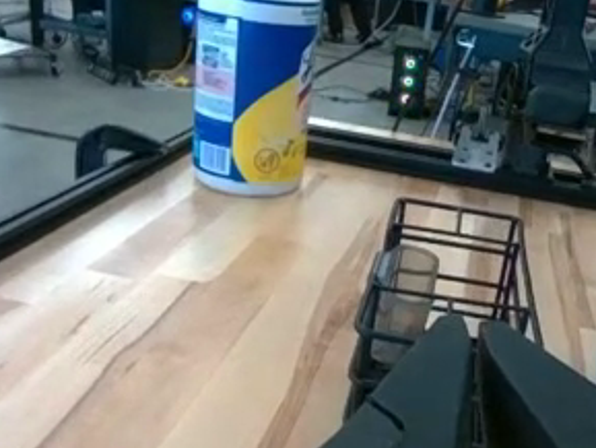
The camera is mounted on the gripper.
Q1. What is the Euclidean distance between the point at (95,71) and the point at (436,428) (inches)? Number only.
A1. 174.2

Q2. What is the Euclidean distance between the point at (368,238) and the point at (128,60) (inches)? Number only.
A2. 138.3

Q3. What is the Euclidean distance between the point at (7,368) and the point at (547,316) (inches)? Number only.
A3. 14.1

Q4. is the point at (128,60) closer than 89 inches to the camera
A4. No

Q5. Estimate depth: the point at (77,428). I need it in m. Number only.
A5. 0.355

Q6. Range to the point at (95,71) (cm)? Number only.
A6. 422.9

